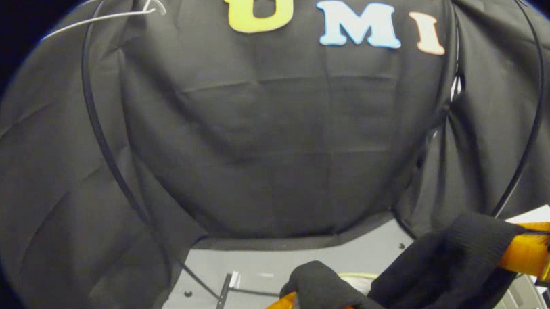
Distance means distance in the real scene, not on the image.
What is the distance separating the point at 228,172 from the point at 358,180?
1.836 ft

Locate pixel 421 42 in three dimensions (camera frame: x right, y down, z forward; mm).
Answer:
(556, -562, 622)

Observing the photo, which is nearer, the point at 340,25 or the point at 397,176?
the point at 340,25

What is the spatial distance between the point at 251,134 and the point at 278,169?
200 millimetres

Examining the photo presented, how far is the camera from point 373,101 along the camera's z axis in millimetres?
740

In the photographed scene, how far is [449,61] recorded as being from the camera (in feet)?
2.044

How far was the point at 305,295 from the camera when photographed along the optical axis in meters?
0.107

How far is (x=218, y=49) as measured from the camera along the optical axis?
2.276 ft

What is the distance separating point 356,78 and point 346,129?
227 mm

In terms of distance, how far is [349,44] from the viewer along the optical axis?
0.655 meters

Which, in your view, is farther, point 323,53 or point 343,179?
point 343,179

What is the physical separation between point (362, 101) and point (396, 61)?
0.796 feet

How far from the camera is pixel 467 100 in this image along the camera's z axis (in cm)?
68.6

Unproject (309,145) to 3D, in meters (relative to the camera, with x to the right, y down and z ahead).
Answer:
(0.133, -0.043, 0.834)

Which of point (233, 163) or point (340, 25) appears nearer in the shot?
point (340, 25)

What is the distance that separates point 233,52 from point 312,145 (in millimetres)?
505

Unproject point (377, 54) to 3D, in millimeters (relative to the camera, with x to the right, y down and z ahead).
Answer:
(354, -442, 663)

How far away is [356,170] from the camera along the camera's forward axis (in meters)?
0.869

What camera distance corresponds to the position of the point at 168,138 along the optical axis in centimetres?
82.8

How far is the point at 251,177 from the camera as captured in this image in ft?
2.972

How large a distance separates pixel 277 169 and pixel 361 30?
0.713 m
